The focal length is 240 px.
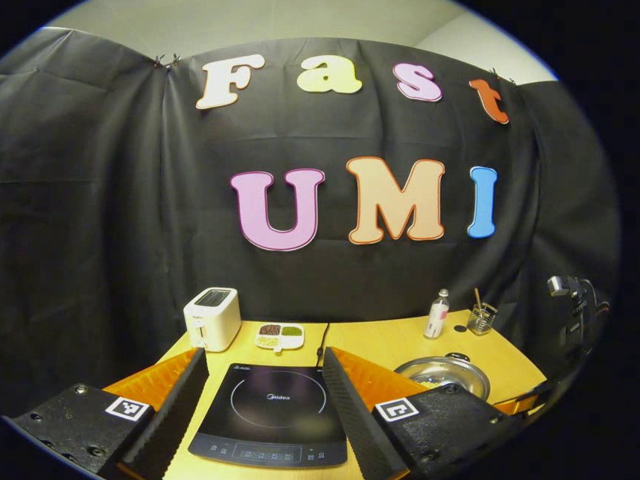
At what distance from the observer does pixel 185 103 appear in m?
0.698

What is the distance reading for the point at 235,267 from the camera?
0.796 meters

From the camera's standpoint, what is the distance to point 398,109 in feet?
2.382

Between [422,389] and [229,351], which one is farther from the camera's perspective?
[229,351]

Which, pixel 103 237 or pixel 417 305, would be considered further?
pixel 417 305

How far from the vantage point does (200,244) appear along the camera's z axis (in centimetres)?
78.0

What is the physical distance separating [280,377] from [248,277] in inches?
17.23

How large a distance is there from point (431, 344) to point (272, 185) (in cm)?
81.2

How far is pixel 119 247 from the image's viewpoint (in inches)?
22.26

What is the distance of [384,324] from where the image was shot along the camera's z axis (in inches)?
32.60

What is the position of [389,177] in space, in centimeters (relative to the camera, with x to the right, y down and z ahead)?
(24.0, -23.3, 75.6)

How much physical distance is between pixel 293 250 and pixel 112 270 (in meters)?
0.615

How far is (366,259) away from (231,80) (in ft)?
3.055

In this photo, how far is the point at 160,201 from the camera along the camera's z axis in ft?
2.526

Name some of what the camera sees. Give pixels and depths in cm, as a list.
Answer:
- induction cooktop [274, 416]: 33.0 cm

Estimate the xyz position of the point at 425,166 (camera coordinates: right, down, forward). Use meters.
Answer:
(0.385, -0.289, 0.756)

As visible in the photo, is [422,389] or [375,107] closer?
[422,389]

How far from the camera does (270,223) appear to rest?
78.1 cm
